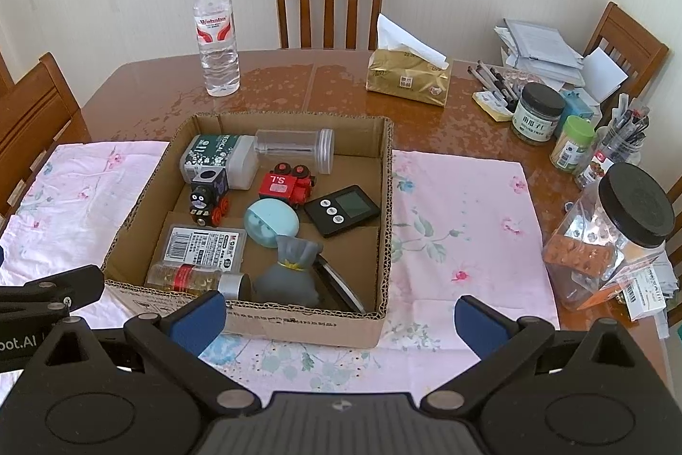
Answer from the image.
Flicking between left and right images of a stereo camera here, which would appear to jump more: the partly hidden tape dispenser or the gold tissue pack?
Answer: the partly hidden tape dispenser
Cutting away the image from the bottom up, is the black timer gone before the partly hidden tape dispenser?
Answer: no
